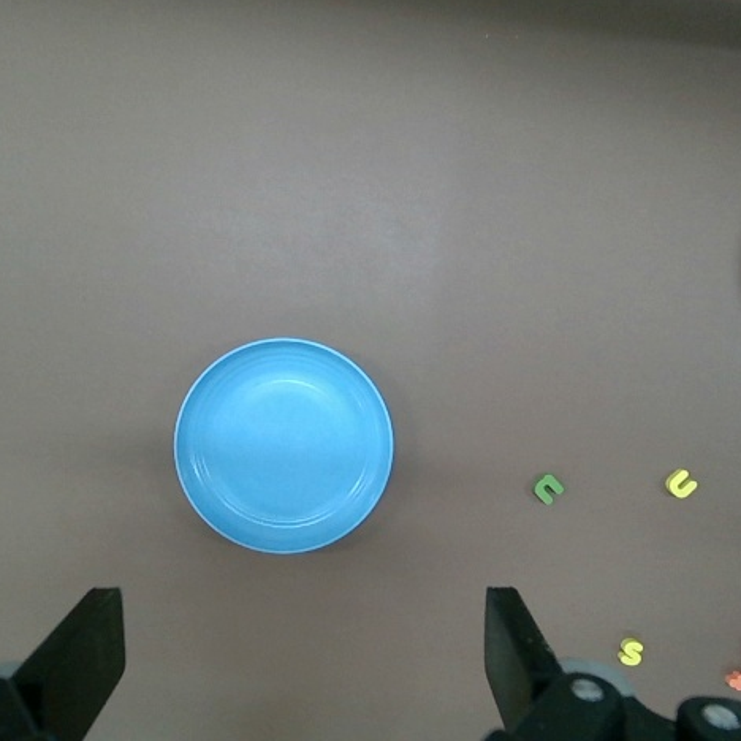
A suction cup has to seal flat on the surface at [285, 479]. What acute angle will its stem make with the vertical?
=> 2°
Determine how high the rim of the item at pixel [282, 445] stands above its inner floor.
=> 0.015 metres
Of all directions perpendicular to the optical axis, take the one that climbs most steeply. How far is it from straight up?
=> 84°
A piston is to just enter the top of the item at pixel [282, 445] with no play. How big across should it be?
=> 0.187 metres
